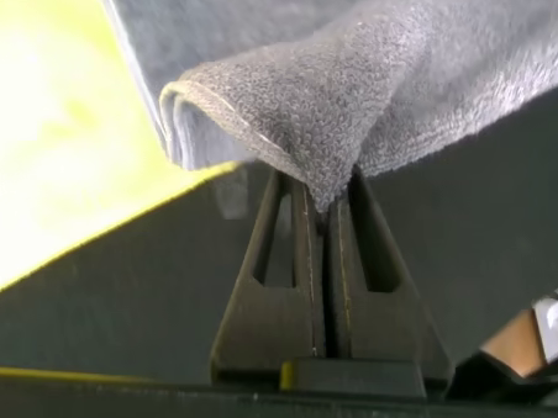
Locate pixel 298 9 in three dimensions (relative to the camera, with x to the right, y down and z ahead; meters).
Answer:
(0.011, -0.112, 0.222)

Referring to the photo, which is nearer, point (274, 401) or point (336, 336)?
point (274, 401)

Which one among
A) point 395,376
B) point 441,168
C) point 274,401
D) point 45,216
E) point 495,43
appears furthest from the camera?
point 441,168

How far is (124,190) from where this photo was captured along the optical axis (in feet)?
0.703

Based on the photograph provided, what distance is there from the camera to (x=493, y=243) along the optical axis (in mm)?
299

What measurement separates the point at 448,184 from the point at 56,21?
0.257 metres

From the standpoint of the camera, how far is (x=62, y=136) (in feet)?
0.662

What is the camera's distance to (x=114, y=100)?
0.206 meters

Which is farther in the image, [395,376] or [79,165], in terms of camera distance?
[79,165]

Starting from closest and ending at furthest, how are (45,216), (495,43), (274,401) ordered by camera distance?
(274,401) → (495,43) → (45,216)

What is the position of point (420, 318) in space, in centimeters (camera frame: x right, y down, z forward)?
(3.1, 2.4, 8.8)

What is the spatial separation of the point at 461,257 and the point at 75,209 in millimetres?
257

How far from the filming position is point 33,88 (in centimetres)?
19.4

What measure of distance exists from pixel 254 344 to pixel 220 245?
6.39 inches

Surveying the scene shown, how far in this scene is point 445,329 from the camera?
11.82 inches

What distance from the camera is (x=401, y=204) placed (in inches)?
10.73

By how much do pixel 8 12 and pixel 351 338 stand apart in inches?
8.44

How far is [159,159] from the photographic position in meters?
0.217

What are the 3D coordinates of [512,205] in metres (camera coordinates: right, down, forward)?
(0.173, -0.003, 0.299)

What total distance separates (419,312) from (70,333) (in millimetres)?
208

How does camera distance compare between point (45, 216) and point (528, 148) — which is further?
point (528, 148)

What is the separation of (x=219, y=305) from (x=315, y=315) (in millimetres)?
170

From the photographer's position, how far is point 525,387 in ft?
1.270
